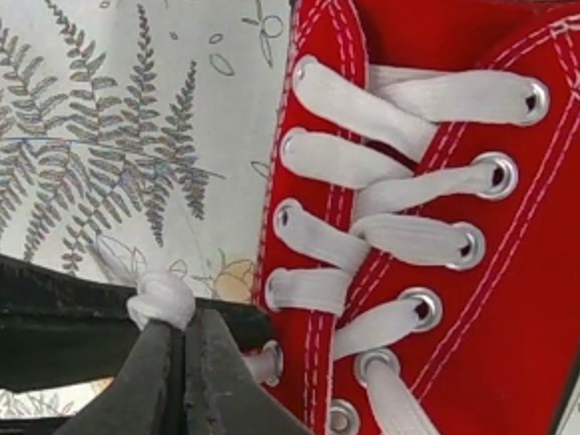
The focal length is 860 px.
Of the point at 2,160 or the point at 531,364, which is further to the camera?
the point at 2,160

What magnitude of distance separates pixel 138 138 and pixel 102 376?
0.12 metres

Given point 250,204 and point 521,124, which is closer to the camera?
point 521,124

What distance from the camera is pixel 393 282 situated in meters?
0.19

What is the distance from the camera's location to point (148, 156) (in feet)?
0.93

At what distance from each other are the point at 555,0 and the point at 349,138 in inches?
1.92

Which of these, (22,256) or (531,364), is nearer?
(531,364)

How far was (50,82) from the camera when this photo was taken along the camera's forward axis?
30.0 centimetres

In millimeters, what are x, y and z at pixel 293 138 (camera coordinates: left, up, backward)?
(0, 18, -195)

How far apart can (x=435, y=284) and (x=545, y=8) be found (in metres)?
0.06

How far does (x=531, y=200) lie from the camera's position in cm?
18.4

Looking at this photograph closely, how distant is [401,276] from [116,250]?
137 mm

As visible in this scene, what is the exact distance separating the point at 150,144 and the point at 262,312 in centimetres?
11.2

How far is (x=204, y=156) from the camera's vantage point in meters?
0.27

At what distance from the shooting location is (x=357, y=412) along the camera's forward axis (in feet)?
0.60

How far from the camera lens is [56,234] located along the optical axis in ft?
1.01

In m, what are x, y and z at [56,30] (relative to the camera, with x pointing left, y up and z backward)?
(0.082, 0.065, -0.295)

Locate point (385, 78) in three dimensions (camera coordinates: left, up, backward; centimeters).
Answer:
(-2.0, 3.0, -19.0)

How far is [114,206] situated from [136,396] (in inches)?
7.79

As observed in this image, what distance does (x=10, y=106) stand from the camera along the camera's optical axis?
31.2 centimetres

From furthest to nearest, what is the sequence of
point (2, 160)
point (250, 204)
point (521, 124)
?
point (2, 160), point (250, 204), point (521, 124)

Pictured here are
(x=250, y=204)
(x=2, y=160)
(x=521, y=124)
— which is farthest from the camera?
(x=2, y=160)

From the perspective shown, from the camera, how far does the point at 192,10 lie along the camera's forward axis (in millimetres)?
266
